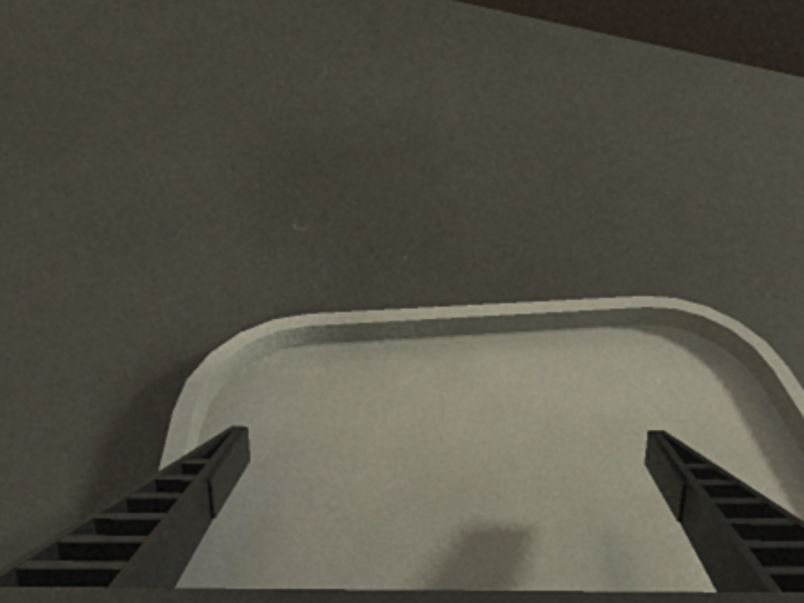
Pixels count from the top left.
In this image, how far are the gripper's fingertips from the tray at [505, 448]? approx. 3.3 cm
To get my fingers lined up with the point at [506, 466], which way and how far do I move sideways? right 1.8 cm
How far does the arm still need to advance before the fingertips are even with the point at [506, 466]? approx. 1.8 cm
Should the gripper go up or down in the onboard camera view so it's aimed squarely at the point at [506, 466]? down
